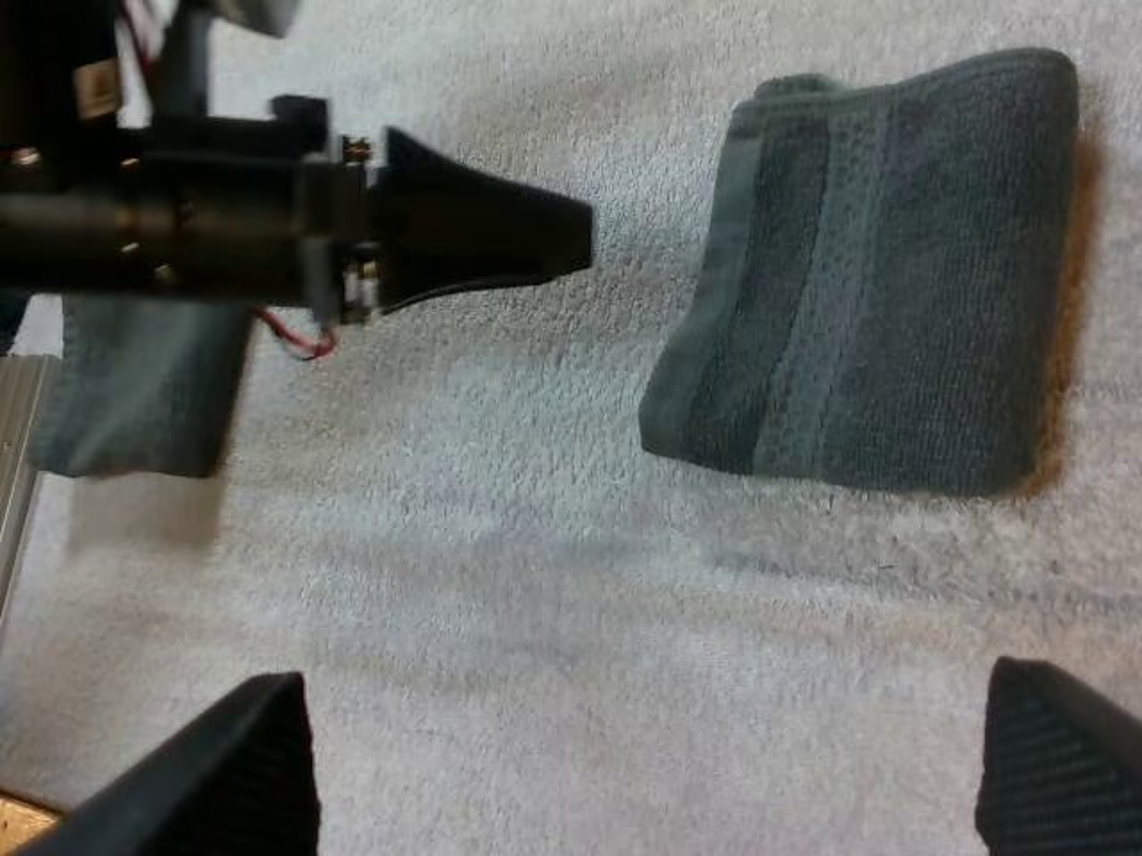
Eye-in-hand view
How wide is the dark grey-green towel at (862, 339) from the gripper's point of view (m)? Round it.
0.13
